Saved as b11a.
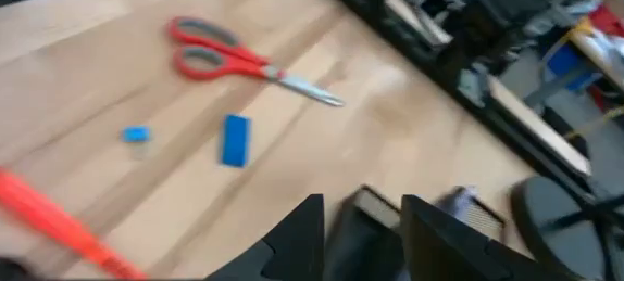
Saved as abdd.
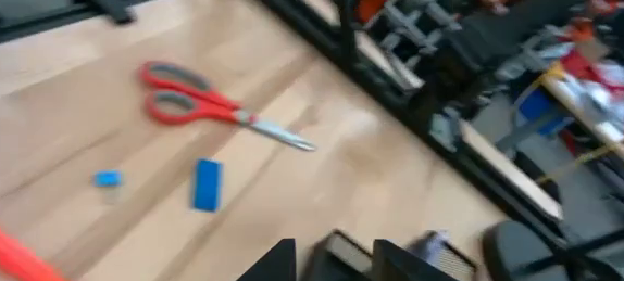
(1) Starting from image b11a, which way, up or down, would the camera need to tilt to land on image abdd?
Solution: up
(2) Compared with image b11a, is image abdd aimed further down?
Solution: no
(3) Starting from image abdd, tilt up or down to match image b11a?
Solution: down
